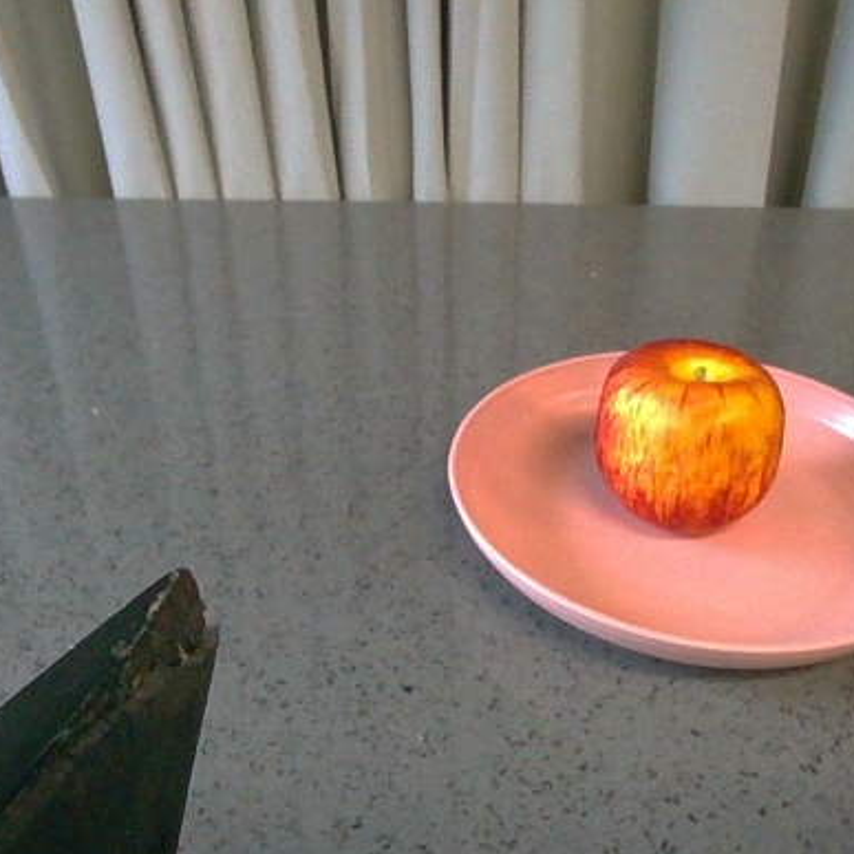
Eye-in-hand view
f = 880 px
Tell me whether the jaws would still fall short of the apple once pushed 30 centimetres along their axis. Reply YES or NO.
NO
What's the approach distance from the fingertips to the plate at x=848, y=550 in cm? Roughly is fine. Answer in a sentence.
Along where the gripper points, the separation between its tips and the plate is 18 centimetres.
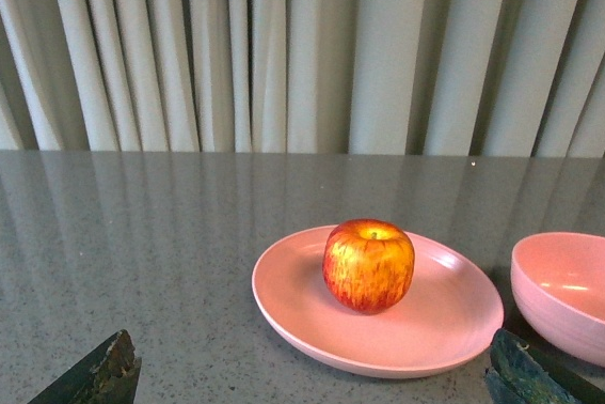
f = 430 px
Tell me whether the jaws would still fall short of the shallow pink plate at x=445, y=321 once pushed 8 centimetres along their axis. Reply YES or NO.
YES
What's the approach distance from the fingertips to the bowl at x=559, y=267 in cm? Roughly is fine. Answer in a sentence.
Along where the gripper points, the separation between its tips and the bowl is 23 centimetres.
